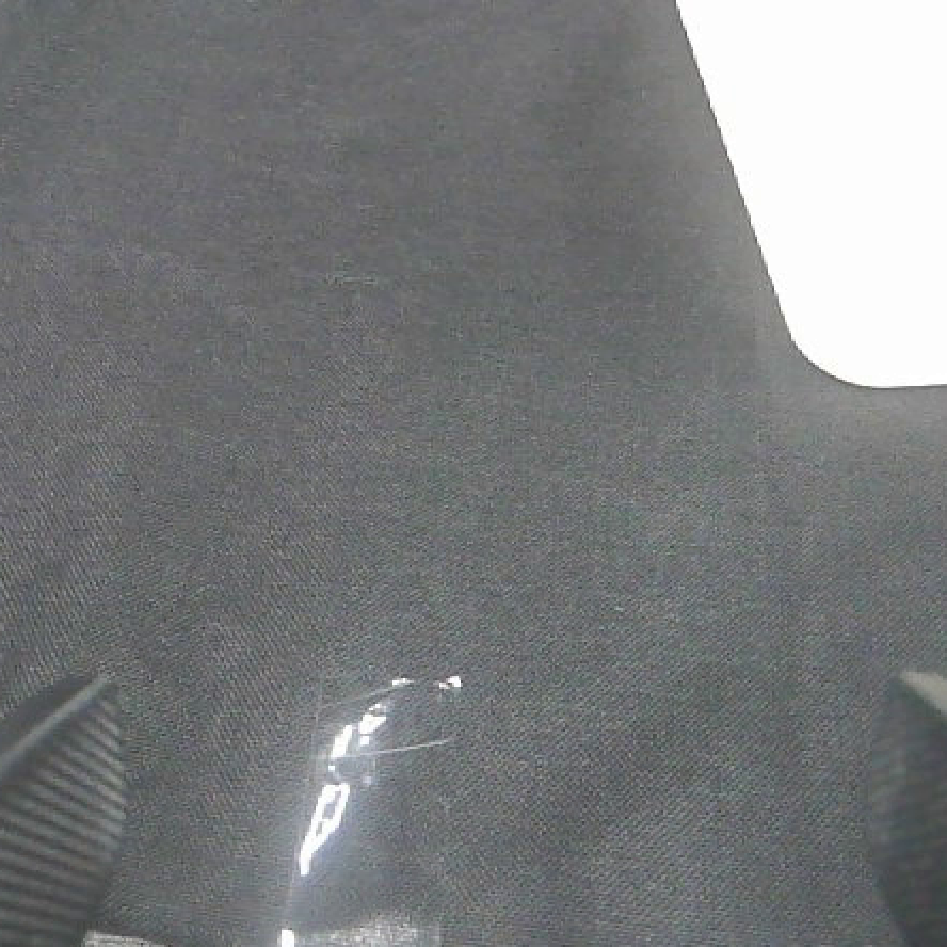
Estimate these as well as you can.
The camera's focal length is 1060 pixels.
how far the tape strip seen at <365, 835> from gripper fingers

22.1 cm

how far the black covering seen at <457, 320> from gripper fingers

32.9 cm

